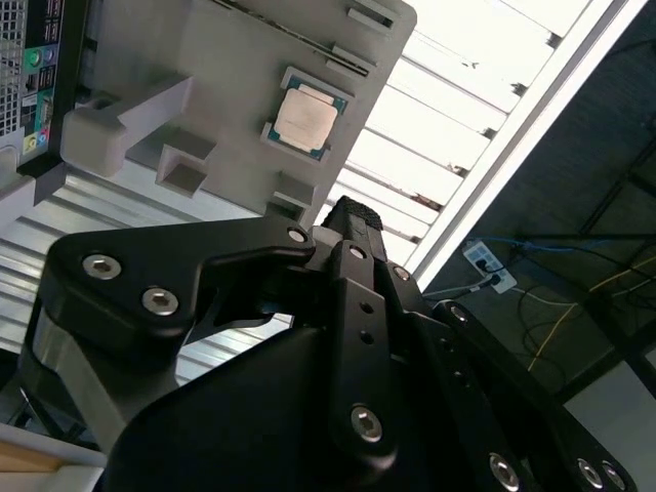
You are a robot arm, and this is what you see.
Report the depth value at the surface at (238,34). Tell me briefly.
30.6 centimetres, roughly.
i need the depth for the surface at (595,87)
Tell me briefly.
107.0 centimetres.
Camera distance of the surface at (119,342)? Tell me briefly.
Roughly 6.8 centimetres from the viewpoint.
